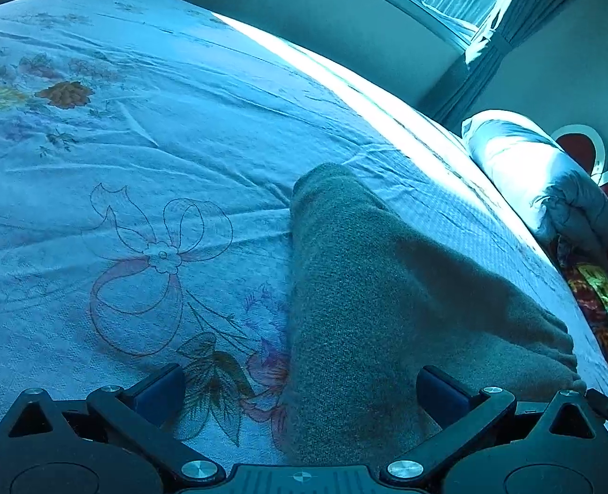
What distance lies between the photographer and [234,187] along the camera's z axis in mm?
259

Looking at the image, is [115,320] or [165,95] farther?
[165,95]

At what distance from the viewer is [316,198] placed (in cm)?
21.5

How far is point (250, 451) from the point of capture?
121 millimetres

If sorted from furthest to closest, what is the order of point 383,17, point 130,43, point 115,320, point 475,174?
point 383,17 > point 475,174 > point 130,43 > point 115,320

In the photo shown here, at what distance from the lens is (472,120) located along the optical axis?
3.754 ft

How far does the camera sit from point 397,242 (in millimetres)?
174

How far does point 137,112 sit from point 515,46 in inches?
75.94

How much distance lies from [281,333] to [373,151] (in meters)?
0.381

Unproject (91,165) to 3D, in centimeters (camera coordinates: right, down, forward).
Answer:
(-14.3, -5.9, 20.3)

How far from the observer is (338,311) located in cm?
14.5

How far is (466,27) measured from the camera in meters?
1.654

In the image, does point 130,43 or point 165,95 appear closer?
point 165,95

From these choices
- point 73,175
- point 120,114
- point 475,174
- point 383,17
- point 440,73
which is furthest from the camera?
point 440,73

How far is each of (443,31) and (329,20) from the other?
0.620 metres

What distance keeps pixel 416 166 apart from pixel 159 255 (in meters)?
0.485

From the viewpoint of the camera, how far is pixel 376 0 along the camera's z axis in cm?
134.0

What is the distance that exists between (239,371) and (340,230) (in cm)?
8.4

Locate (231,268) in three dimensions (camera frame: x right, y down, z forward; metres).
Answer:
(-0.041, 0.012, 0.195)

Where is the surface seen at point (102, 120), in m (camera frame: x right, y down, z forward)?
(-0.169, -0.112, 0.250)

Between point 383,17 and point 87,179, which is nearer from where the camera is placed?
point 87,179

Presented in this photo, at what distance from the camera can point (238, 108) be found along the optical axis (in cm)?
37.6

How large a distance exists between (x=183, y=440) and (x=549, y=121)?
2.014 meters
